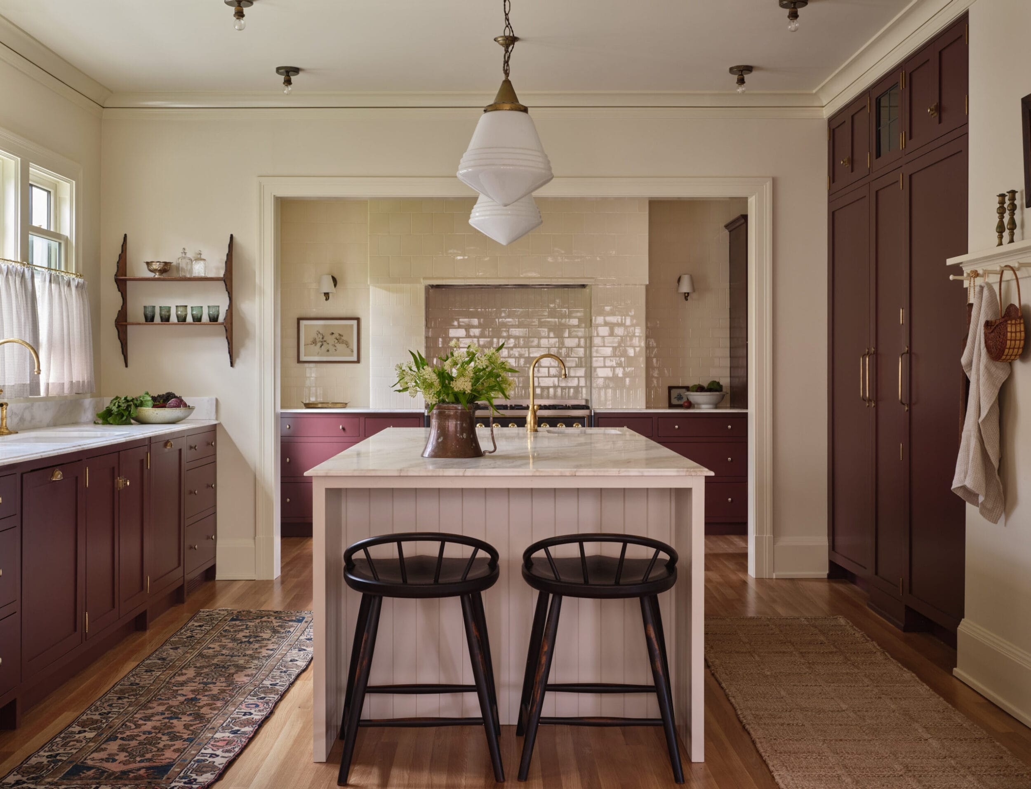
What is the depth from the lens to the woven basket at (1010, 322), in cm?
272.3
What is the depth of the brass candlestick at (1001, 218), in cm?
281.4
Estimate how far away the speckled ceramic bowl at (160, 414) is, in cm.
421.1
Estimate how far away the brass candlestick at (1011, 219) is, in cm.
279.3
